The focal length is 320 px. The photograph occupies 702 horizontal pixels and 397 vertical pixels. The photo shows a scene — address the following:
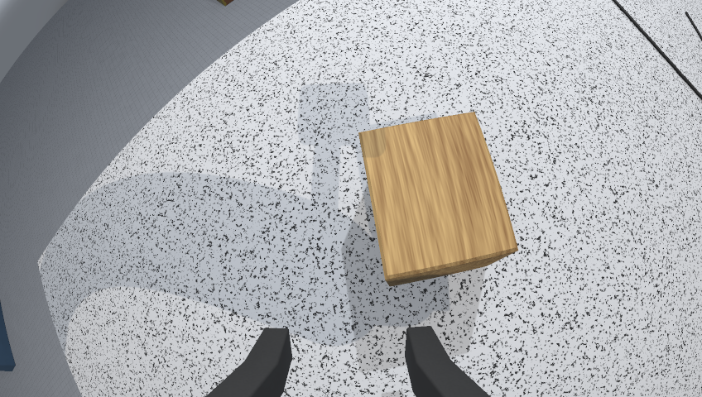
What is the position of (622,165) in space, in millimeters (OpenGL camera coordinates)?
(173, 21, -154)

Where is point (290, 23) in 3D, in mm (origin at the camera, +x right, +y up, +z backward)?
(-49, 140, -230)

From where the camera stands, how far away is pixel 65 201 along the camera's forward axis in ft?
3.701

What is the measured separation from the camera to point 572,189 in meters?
0.156

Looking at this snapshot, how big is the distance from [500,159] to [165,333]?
0.225 metres

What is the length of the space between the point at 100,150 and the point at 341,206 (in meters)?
1.545

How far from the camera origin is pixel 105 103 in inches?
50.44

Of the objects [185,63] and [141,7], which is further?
[141,7]

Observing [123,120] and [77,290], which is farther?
[123,120]

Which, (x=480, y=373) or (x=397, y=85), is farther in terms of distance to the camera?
(x=397, y=85)

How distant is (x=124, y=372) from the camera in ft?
0.523

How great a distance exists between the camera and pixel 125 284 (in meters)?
0.180

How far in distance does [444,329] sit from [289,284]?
0.272ft

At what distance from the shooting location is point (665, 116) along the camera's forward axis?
0.157 metres

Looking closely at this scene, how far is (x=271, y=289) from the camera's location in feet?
0.541

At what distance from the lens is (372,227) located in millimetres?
168

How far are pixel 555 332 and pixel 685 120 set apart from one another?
0.208 meters
